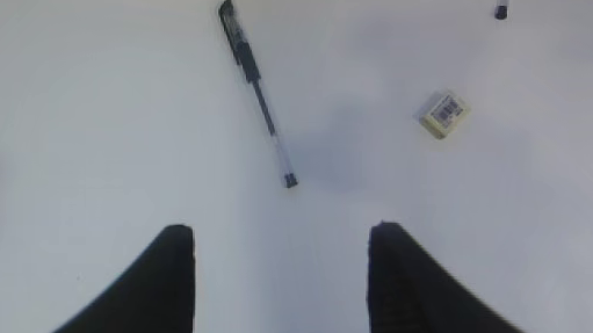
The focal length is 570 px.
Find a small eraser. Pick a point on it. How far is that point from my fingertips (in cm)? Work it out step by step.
Where the fingertips would meet: at (283, 264), depth ≈ 12.0 cm
Small eraser: at (442, 116), depth ≈ 42.9 cm
Forward = object depth - fingertip depth = 42.9 - 12.0 = 30.9 cm
Right of the fingertips ≈ 12.5 cm
Down from the fingertips ≈ -3.0 cm
Distance = √(forward² + right² + down²) = √(30.9² + 12.5² + (-3.0)²) = 33.5 cm
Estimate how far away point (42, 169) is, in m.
0.39
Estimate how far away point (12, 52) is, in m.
0.41
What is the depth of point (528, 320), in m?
0.40
